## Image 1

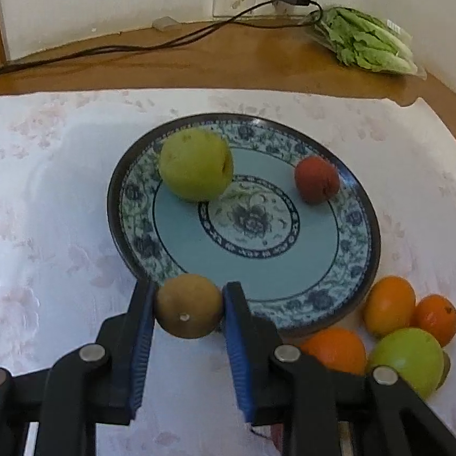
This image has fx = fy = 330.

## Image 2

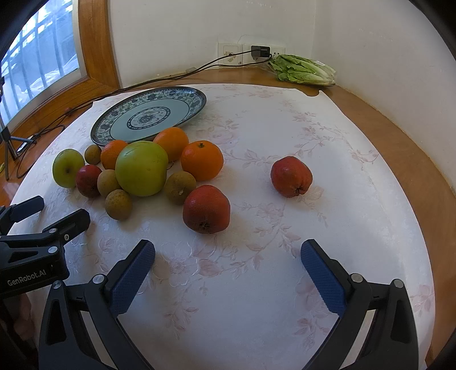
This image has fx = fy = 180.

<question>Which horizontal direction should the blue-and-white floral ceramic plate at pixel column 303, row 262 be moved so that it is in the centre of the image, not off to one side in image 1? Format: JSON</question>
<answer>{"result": "left"}</answer>
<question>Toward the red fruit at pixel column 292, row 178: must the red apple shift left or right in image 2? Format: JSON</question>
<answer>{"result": "right"}</answer>
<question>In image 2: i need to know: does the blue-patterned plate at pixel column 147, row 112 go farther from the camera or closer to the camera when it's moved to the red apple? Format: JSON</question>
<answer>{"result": "closer"}</answer>
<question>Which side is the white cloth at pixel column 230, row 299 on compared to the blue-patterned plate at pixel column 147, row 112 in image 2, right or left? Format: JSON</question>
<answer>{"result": "right"}</answer>
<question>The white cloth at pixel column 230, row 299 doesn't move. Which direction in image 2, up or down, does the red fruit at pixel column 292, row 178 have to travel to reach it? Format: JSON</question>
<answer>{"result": "down"}</answer>
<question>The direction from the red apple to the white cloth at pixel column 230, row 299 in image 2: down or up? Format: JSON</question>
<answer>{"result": "down"}</answer>
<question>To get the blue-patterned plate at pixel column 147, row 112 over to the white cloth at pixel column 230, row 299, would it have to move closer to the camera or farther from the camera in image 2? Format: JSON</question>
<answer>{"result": "closer"}</answer>
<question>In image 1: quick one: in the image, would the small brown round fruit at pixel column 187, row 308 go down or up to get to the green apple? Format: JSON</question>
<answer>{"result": "up"}</answer>
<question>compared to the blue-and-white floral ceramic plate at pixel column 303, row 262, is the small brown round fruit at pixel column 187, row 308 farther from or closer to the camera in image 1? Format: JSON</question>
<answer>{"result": "closer"}</answer>
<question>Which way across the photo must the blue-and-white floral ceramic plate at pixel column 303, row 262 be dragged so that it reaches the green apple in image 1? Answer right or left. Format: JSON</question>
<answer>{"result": "left"}</answer>
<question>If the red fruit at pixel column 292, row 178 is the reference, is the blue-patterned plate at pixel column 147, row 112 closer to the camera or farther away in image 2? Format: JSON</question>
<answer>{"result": "farther"}</answer>
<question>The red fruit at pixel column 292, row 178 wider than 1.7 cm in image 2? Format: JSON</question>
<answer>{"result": true}</answer>
